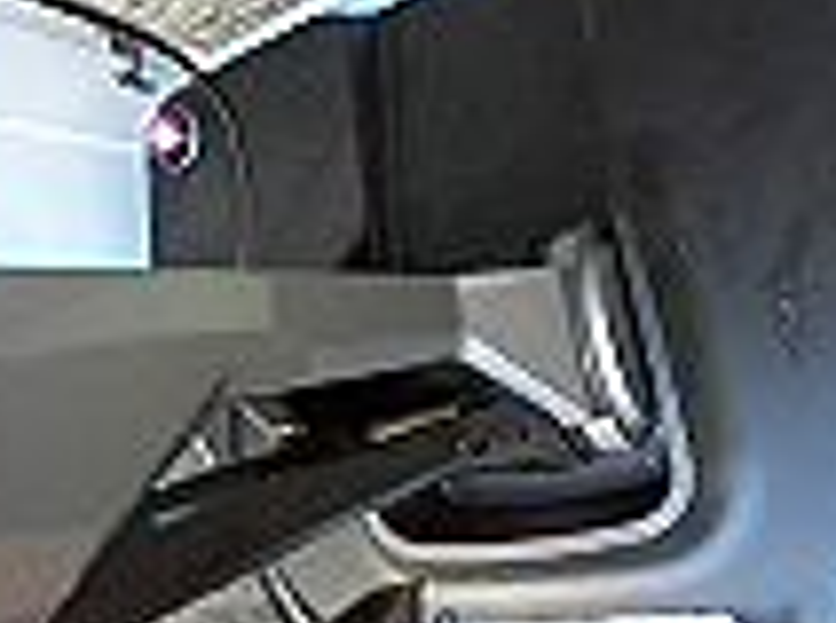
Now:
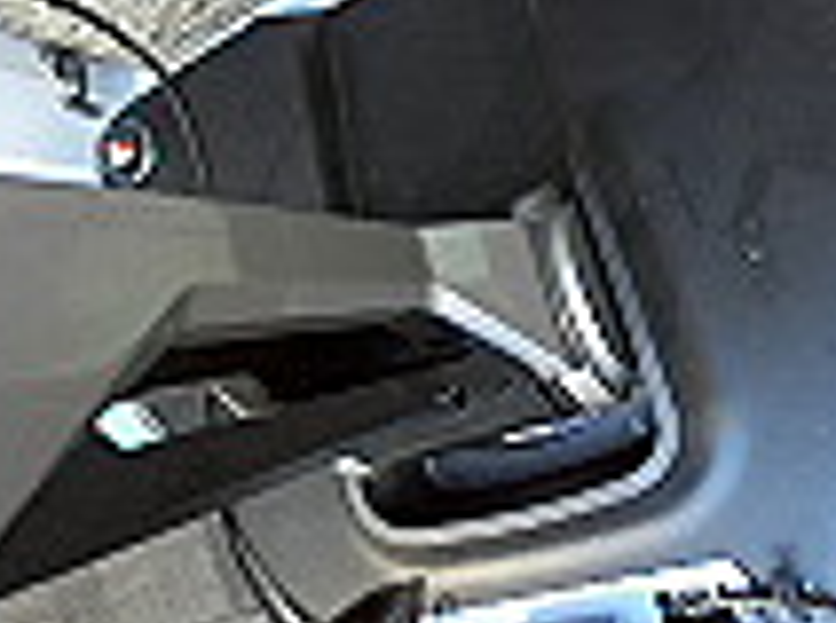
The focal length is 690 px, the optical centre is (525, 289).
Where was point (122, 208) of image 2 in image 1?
[173, 288]
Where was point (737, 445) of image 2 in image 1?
[750, 502]
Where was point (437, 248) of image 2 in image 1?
[469, 295]
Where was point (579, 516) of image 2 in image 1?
[587, 553]
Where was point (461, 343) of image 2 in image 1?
[486, 390]
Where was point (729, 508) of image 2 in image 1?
[736, 564]
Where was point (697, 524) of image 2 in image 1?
[703, 575]
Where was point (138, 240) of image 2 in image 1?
[187, 323]
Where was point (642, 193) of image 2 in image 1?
[681, 239]
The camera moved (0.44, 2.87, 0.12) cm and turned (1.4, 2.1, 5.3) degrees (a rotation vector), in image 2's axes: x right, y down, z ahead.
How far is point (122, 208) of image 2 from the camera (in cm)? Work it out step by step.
In image 1: (173, 288)
Lens distortion: small
Without the rotation = (173, 288) rotated by (-1.4, -2.1, -5.3) degrees = (142, 339)
Disparity in y = 339 - 208 = 131 px
Pixels from centre = 339 - 289 = 50 px
Depth = (focal length * move down - pixels from centre * move ahead) / disparity = (690 * 2.87 - 50 * 0.12) / 131 = (1980.3 - 6) / 131 = 1974.3 / 131 = 15.1 cm
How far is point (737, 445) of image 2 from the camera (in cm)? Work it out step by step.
In image 1: (750, 502)
Lens distortion: small
Without the rotation = (750, 502) rotated by (-1.4, -2.1, -5.3) degrees = (743, 497)
Disparity in y = 497 - 445 = 52 px
Pixels from centre = 497 - 289 = 208 px
Depth = (focal length * move down - pixels from centre * move ahead) / disparity = (690 * 2.87 - 208 * 0.12) / 52 = (1980.3 - 24.96) / 52 = 1955.34 / 52 = 37.6 cm
